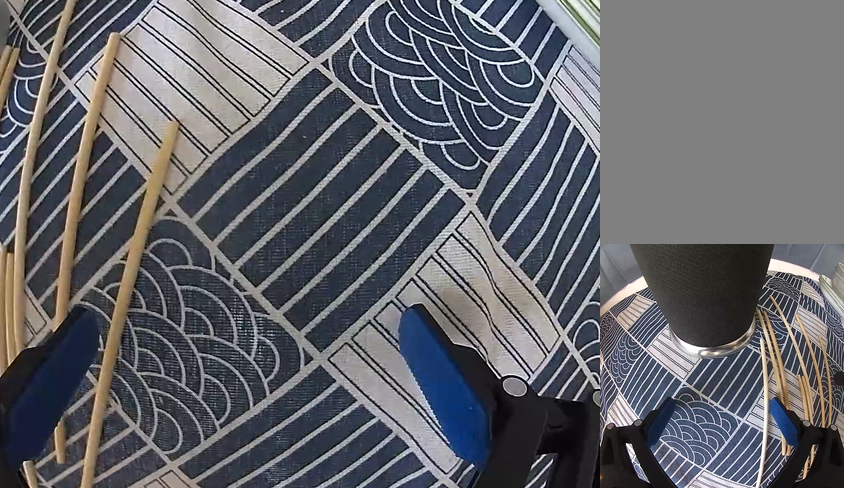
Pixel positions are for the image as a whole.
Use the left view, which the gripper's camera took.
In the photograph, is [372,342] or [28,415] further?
[372,342]

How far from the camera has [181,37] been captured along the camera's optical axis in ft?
0.412

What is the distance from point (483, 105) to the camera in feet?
0.410

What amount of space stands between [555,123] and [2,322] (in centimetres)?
25.5

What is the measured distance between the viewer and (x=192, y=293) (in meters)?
0.124

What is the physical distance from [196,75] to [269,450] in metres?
0.143

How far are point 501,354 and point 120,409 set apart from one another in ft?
0.485

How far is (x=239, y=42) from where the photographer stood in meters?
0.127

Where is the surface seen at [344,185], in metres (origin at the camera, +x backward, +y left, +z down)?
(-0.125, -0.016, -0.020)

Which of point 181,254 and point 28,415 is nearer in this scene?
point 28,415

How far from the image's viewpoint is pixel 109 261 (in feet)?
0.409

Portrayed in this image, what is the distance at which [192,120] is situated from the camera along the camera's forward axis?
0.125 m

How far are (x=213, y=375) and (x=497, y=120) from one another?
0.143m

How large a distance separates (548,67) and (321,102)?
11.2 centimetres

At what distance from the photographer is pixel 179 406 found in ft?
0.403

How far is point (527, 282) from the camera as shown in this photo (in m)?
0.123

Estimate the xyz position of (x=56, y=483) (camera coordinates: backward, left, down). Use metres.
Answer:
(-0.122, 0.109, 0.122)

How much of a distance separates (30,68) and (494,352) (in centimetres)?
23.6

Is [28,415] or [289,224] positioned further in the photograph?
[289,224]

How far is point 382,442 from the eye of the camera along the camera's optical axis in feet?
0.401

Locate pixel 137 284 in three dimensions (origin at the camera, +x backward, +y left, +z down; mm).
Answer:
(-124, 58, 16)
